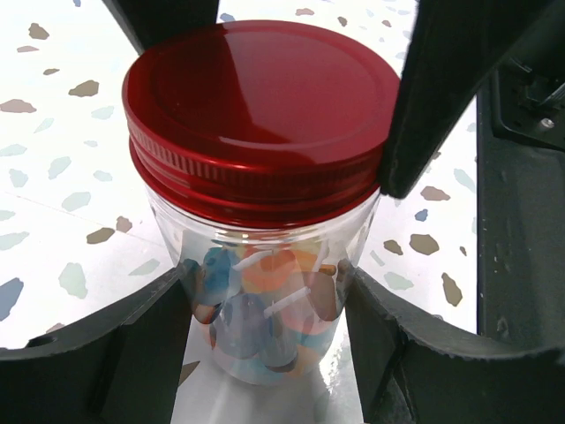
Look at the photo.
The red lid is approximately 5.0 centimetres in width.
